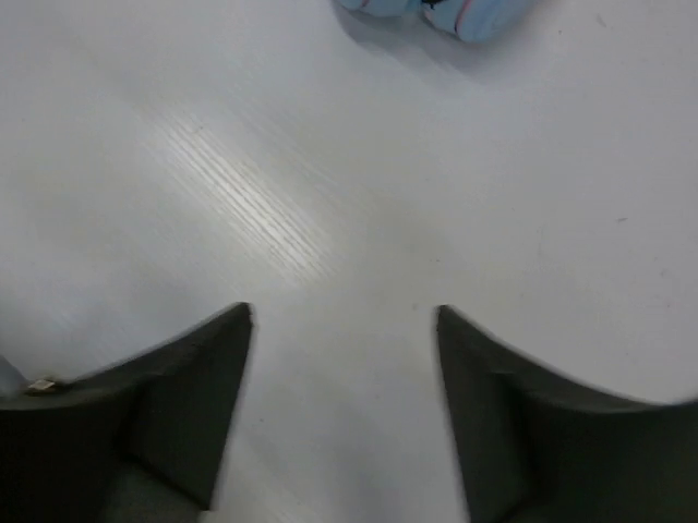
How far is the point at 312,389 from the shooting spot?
26.8 cm

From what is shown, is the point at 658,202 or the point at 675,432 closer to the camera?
the point at 675,432

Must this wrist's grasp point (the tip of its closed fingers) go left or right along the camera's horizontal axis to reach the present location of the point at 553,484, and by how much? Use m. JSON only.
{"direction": "right", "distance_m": 0.034}

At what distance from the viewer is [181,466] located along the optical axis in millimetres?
89

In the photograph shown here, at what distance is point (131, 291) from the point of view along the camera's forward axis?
10.50 inches

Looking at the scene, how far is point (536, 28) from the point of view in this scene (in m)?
0.311

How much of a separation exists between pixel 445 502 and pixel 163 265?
23.3 cm

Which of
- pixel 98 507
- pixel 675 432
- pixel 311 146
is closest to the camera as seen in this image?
pixel 675 432

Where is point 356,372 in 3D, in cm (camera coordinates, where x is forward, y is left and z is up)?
(27.2, 0.2, -7.2)

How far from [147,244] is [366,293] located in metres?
0.143

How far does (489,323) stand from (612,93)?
19.4 centimetres

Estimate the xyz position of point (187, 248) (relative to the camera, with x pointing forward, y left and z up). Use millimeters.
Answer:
(272, 109, 6)

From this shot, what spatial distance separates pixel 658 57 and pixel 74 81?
41.4cm

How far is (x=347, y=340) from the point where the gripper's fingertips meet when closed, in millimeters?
129

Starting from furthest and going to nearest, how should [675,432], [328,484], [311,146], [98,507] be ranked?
[311,146]
[328,484]
[98,507]
[675,432]

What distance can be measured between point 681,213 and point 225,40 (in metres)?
0.343

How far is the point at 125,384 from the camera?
0.077 meters

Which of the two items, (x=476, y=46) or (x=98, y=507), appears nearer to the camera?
(x=98, y=507)

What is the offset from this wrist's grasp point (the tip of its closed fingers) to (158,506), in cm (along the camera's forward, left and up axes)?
(-6.8, 3.3, -2.9)

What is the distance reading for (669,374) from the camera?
288 mm

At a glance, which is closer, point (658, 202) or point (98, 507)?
point (98, 507)

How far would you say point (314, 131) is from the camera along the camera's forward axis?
0.288 metres

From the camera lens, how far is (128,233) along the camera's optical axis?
271 millimetres

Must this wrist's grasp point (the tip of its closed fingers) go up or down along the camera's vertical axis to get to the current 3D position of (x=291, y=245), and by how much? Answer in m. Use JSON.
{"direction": "up", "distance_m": 0.027}

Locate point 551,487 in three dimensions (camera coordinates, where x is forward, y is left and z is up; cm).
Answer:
(6.1, -2.8, -3.3)

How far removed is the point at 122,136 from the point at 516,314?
28.5 centimetres

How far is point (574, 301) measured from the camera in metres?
0.289
